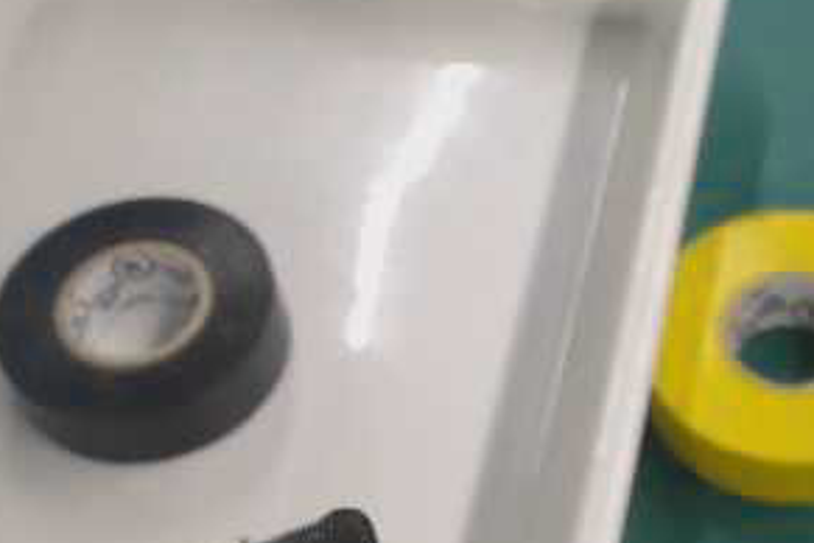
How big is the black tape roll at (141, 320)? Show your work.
True size ≈ 6.4 cm
Opposite edges: (9, 374), (274, 285)
Size in the image = sqrt((274 - 9)^2 + (374 - 285)^2) = 280 px
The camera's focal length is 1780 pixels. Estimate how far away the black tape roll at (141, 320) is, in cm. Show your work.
Distance from the camera = focal length * true size / size in the image = 1780 * 6.4 / 280 = 40.7 cm
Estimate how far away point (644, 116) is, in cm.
46.6
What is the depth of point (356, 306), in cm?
44.9
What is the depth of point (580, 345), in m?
0.436
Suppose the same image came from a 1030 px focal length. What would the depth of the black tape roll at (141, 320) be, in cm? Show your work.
Distance from the camera = focal length * true size / size in the image = 1030 * 6.4 / 280 = 23.5 cm
